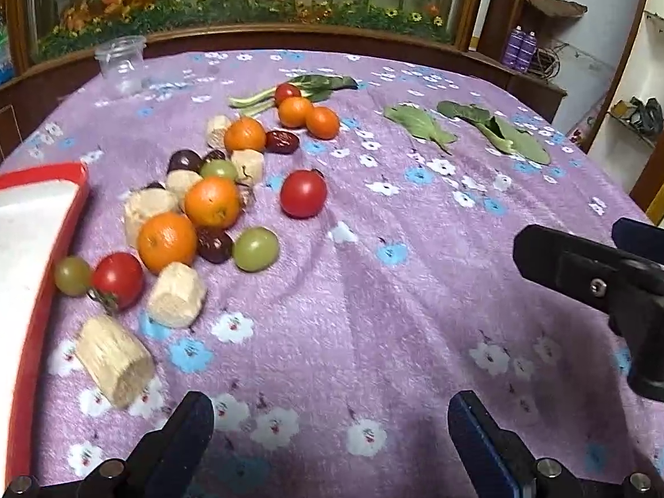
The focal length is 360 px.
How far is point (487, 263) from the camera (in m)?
0.233
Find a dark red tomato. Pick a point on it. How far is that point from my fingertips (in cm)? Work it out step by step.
Where the fingertips would meet: pixel (329, 392), depth ≈ 13.1 cm
Dark red tomato: pixel (304, 192), depth ≈ 22.4 cm
Forward = object depth - fingertip depth = 22.4 - 13.1 = 9.3 cm
Right of the fingertips ≈ -1.7 cm
Down from the fingertips ≈ -10.5 cm
Straight-line distance = √(forward² + right² + down²) = √(9.3² + (-1.7)² + (-10.5)²) = 14.1 cm
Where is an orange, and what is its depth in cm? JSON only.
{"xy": [167, 238], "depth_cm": 17.4}
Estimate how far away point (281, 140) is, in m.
0.281
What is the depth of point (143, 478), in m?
0.066
